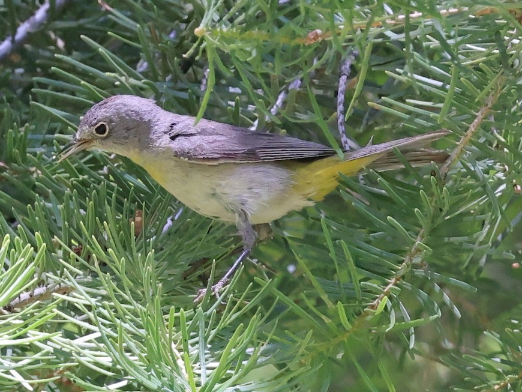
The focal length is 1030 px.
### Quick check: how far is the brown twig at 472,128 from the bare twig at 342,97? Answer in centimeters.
4.3

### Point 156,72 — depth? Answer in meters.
0.310

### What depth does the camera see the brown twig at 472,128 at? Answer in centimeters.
25.8

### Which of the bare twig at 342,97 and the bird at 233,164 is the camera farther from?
bird

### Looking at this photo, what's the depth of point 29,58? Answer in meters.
0.333

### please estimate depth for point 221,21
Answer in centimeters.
22.5

